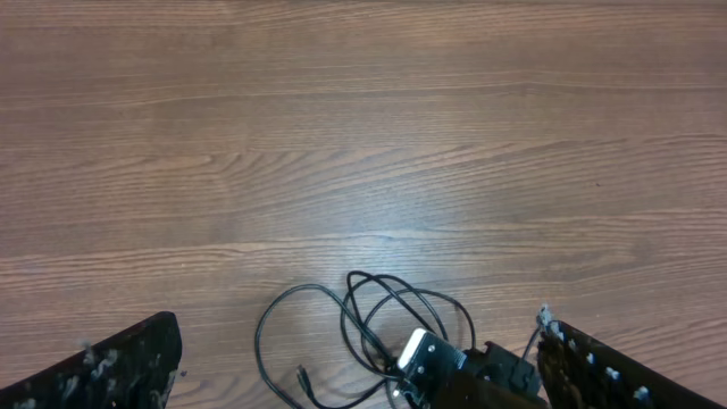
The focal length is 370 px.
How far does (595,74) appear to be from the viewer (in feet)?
2.005

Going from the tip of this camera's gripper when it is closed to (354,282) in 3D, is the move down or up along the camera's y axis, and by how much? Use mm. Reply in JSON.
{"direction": "down", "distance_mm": 68}

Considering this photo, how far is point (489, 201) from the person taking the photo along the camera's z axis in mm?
534

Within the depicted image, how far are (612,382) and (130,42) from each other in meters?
0.661

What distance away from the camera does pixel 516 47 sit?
60.6cm

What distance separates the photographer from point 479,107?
57.0 centimetres

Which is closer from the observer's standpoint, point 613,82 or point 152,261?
point 152,261

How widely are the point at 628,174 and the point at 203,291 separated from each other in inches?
25.31

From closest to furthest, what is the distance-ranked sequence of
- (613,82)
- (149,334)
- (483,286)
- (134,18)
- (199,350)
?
(149,334)
(199,350)
(483,286)
(134,18)
(613,82)

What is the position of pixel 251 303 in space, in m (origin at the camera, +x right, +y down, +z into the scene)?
(-0.142, 0.124, 0.464)

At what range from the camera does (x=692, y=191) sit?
57.7 centimetres

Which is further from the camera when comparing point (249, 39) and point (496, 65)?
point (496, 65)

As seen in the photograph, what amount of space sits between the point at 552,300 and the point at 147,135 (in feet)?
1.976

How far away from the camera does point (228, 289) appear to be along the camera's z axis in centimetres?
46.5

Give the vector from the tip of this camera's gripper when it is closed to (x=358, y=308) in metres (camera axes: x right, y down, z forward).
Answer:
(-0.007, 0.100, 0.383)

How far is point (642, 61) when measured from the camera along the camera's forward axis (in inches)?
24.73

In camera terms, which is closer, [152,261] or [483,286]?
[152,261]

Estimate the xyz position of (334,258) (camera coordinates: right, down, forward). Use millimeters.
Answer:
(-40, 71, 489)

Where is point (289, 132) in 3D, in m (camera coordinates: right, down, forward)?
(-0.108, -0.103, 0.525)

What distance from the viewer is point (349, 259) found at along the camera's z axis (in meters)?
0.491

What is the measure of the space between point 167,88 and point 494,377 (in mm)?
546

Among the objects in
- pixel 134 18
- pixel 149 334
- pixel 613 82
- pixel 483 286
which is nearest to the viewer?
pixel 149 334

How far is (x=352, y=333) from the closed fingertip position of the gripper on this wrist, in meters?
0.396

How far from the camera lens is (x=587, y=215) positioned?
1.793ft

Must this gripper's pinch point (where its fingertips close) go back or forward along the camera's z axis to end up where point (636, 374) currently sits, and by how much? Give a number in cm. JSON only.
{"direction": "back", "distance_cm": 3.0}

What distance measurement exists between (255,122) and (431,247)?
0.994 ft

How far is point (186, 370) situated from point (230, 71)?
407 millimetres
